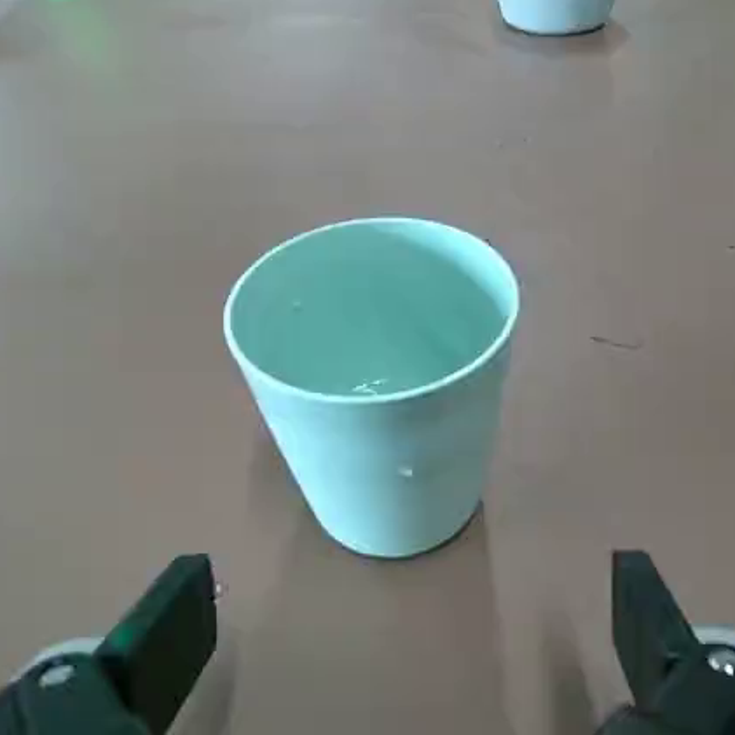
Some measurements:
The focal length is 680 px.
Tool tip moves 20 cm along its heading. Still short of the green cup seen at column 376, row 379 afterwards? Return JSON.
=> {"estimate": false}
how far sideways is the green cup seen at column 376, row 379 from the tool tip
(in cm) Return JSON. Count right as positive.
=> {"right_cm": -2.0}
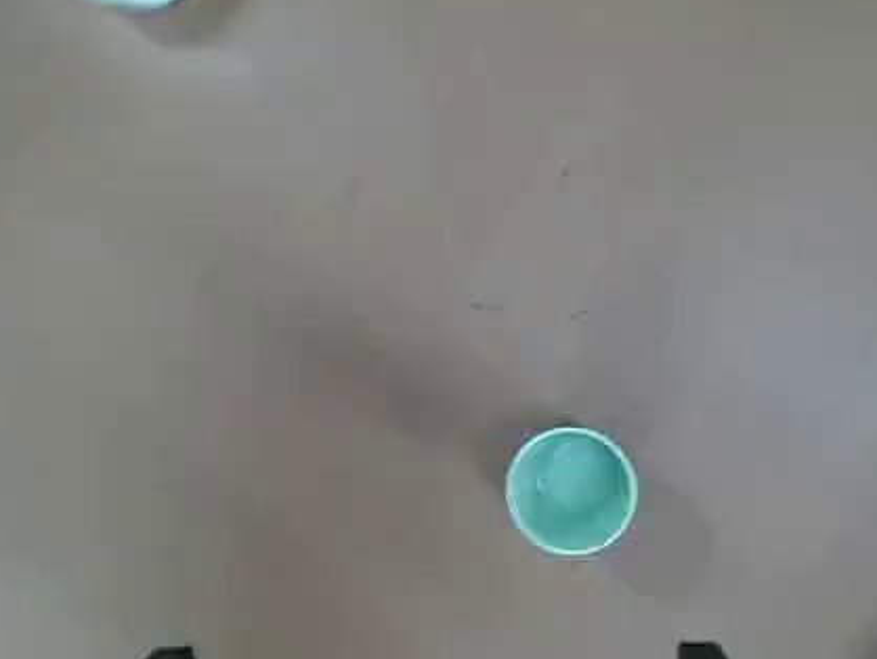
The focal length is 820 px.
Tool tip moves 20 cm along its heading. Still short of the cup seen at column 567, row 490 afterwards? Return JSON.
=> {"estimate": true}
how far sideways is the cup seen at column 567, row 490 from the tool tip
(in cm) Return JSON. Use signs: + is right.
=> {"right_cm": 6.1}
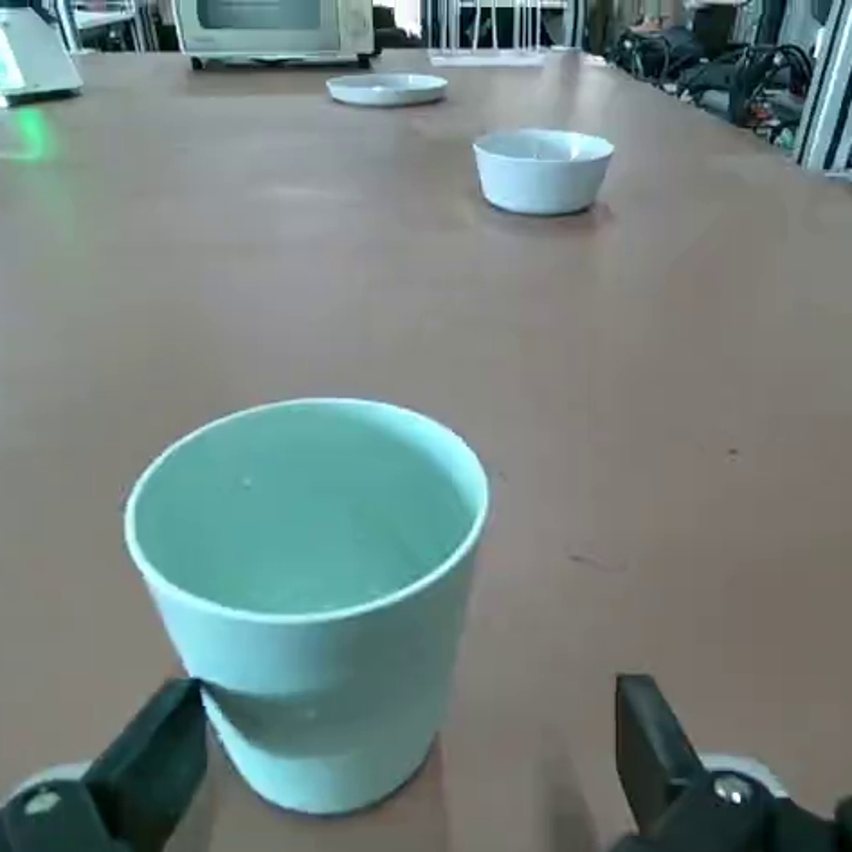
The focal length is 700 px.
Tool tip moves 7 cm along its heading. Still short of the cup seen at column 308, row 595 afterwards? Return JSON.
=> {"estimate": false}
how far sideways is the cup seen at column 308, row 595 from the tool tip
(in cm) Return JSON. Count right as positive.
=> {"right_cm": -3.3}
